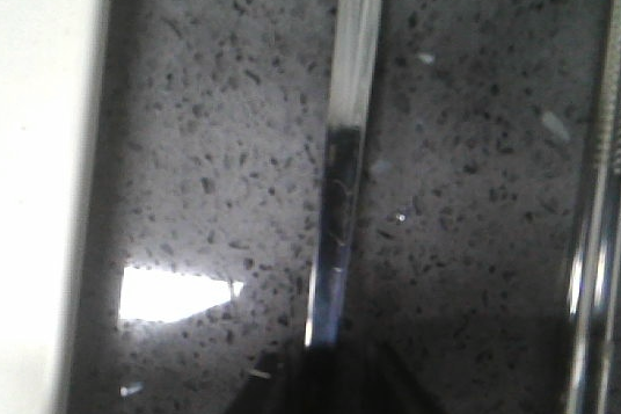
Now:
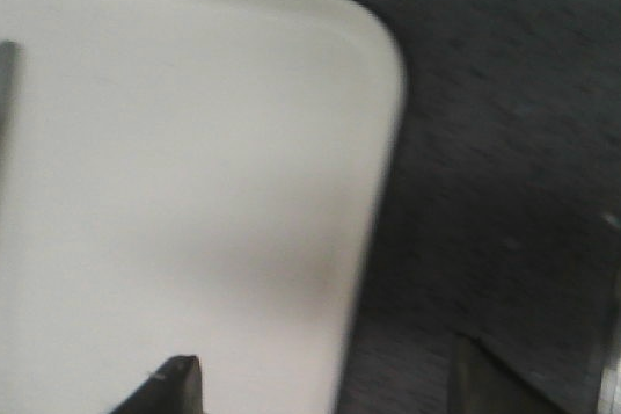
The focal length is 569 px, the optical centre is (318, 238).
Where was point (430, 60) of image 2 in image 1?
out of view
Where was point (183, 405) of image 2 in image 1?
on the gripper
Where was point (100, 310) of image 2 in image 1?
out of view
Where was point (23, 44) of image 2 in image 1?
out of view
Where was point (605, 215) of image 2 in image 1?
[541, 115]
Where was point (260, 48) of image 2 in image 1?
out of view
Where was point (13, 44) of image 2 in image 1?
out of view
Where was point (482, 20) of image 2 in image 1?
out of view
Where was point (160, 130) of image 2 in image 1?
out of view
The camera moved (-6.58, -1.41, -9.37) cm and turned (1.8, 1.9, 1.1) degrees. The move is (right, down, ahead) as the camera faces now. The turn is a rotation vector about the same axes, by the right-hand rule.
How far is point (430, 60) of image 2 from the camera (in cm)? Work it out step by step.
Match in image 1: out of view, so can't triangulate
Estimated depth ≈ 21.1 cm
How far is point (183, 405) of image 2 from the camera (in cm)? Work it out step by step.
Match in image 1: it moves with the camera, so can't triangulate
Estimated depth ≈ 10.2 cm
